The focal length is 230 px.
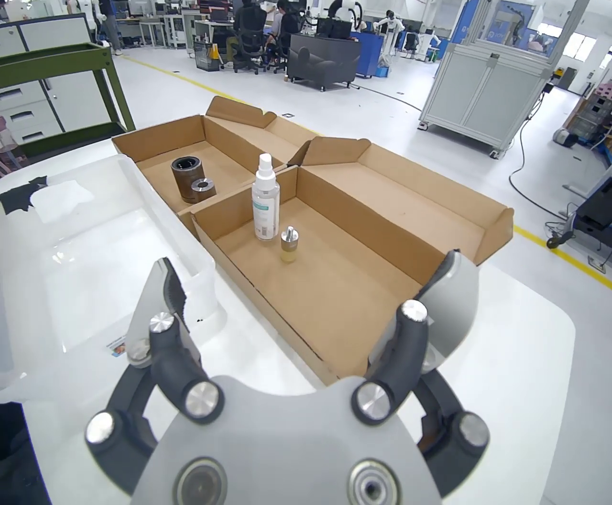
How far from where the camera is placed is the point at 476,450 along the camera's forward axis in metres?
0.056

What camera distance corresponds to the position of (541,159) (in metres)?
2.371

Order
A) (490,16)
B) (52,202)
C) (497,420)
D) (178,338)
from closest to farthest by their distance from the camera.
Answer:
1. (178,338)
2. (497,420)
3. (52,202)
4. (490,16)

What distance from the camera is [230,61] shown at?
12.651 feet

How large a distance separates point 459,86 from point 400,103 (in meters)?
1.262

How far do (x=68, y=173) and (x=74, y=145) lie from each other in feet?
3.075

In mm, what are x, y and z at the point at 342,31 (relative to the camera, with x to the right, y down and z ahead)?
(597, -2880, 2991)

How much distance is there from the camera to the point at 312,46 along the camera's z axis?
3042mm

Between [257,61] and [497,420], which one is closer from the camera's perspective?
[497,420]

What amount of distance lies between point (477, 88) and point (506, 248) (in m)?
1.627

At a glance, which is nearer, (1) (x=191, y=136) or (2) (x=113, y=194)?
(2) (x=113, y=194)

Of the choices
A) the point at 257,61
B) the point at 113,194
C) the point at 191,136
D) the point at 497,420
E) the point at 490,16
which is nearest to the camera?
the point at 497,420

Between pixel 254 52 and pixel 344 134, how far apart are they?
286.5 centimetres

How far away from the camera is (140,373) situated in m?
0.076

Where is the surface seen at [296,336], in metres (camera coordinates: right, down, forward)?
(-0.003, 0.096, 0.229)

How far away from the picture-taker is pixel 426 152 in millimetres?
2149

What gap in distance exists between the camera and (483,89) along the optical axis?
194.3 centimetres

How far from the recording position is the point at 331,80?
3237mm

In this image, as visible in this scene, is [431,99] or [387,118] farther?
[387,118]

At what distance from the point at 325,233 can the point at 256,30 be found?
4712 millimetres

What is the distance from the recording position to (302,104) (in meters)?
2.761

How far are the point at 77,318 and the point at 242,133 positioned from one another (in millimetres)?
454

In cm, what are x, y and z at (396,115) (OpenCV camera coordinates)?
(123.4, -158.7, 282.0)
